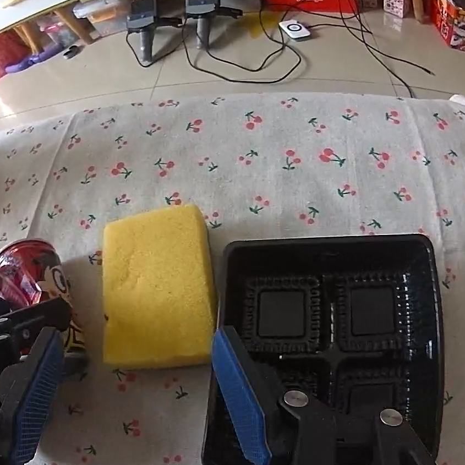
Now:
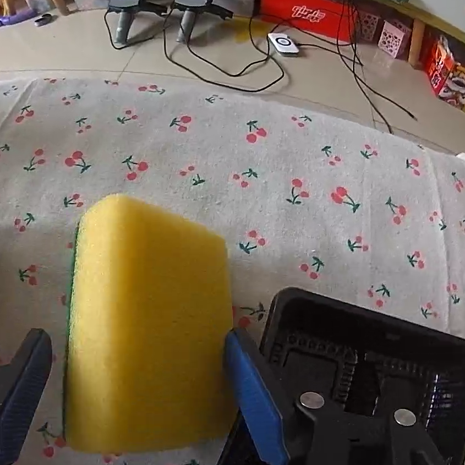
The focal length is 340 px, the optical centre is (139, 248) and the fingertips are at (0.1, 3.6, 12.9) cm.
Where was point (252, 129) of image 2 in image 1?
[250, 119]
